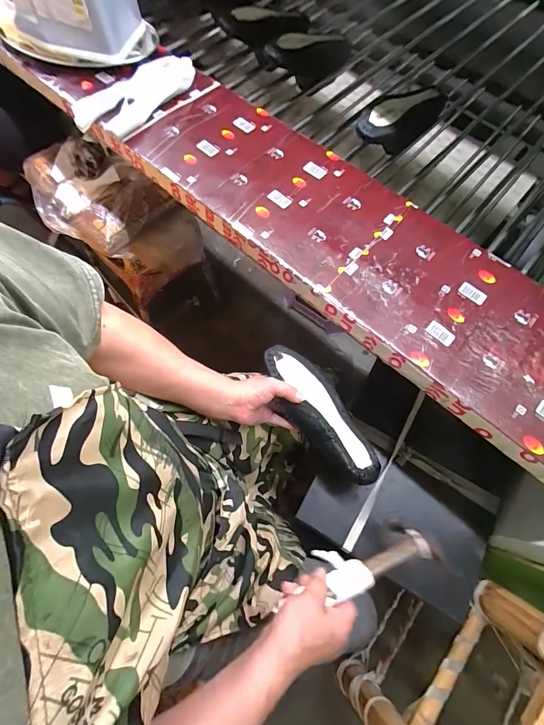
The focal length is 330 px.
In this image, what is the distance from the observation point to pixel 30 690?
0.543ft

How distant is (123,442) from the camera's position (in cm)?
27.8

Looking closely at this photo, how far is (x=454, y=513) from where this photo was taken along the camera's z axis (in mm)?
588

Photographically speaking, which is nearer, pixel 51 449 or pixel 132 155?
pixel 51 449

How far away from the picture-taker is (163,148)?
61.3 cm

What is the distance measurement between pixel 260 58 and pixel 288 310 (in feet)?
2.496

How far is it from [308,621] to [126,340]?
0.393m

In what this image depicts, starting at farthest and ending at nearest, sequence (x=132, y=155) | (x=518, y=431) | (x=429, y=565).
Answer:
(x=132, y=155) → (x=429, y=565) → (x=518, y=431)

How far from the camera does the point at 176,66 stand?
2.179 feet

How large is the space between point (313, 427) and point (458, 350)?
24.7 centimetres

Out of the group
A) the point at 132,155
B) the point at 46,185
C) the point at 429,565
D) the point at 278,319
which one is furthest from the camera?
the point at 278,319

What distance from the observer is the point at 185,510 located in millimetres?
324

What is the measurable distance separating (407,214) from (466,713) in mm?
1267

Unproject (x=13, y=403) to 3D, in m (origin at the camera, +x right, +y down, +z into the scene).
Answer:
(-0.147, 0.024, 0.189)

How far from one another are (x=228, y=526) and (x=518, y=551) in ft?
1.561

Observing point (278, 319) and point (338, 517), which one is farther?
point (278, 319)

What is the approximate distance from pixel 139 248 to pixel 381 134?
1.883ft

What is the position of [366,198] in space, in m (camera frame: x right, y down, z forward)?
(0.163, -0.283, 0.574)

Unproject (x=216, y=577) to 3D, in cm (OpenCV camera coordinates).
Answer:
(-7.7, 29.8, 46.0)

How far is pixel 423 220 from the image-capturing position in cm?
55.8

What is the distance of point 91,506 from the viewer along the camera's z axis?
0.223 m

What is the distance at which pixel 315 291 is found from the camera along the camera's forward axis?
50.3cm

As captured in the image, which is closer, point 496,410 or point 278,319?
point 496,410
